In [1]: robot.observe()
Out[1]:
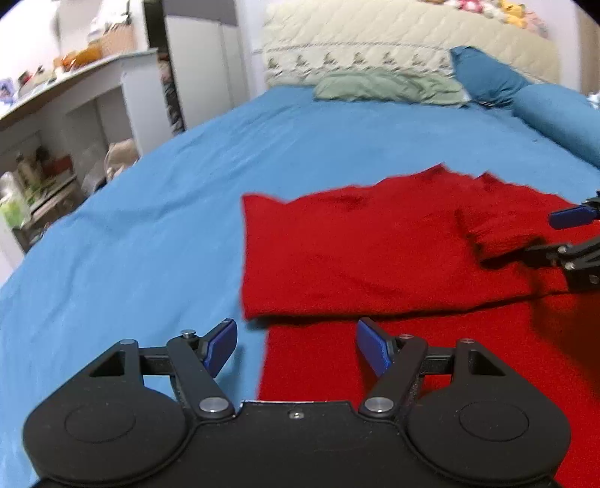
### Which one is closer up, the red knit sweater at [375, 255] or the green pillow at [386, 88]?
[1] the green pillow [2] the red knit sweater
[2]

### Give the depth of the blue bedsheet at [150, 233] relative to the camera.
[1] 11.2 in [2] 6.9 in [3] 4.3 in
[1]

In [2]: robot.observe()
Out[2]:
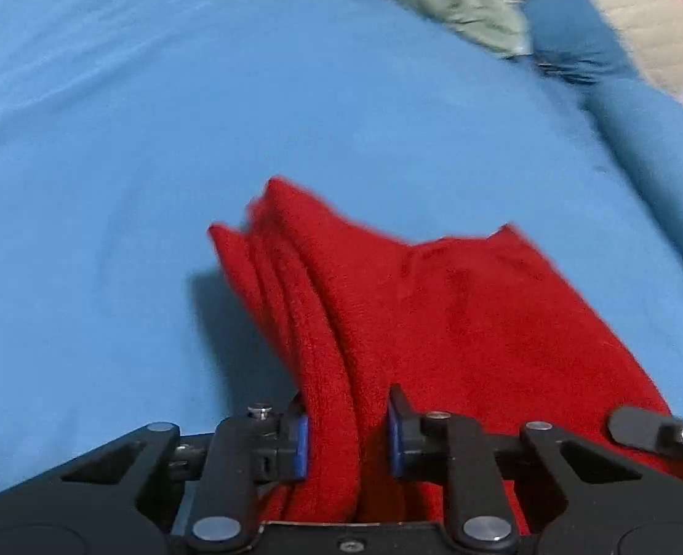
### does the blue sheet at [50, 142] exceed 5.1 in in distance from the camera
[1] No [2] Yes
[2]

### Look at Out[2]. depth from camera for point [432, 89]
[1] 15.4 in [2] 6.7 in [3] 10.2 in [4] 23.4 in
[4]

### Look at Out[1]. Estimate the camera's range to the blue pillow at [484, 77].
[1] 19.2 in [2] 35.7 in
[2]

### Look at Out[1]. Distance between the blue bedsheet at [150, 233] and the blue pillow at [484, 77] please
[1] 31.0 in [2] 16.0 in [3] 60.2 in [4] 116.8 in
[3]

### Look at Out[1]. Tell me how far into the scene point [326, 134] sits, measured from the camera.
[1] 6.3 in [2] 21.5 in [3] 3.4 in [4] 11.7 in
[2]

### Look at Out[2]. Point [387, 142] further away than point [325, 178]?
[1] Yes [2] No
[1]

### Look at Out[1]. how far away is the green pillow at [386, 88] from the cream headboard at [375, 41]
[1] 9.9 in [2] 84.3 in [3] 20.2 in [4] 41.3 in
[3]

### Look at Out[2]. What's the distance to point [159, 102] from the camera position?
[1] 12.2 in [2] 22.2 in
[1]

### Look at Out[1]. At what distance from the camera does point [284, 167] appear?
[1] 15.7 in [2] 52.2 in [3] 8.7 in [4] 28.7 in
[1]

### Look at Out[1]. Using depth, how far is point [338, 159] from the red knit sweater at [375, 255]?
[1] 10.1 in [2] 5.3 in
[1]

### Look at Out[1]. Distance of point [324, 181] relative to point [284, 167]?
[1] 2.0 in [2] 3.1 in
[2]

